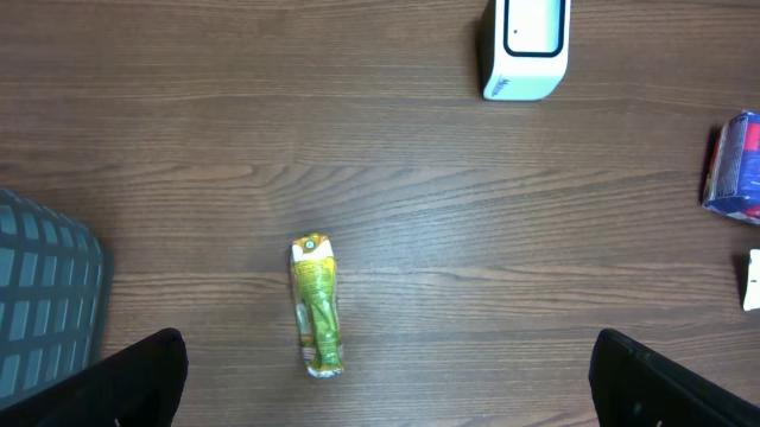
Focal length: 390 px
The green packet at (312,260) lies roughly 289mm from the fingertips.
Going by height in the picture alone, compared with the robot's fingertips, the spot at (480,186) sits higher.
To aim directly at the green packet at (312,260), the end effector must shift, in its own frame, down.
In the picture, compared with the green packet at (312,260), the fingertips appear lower.
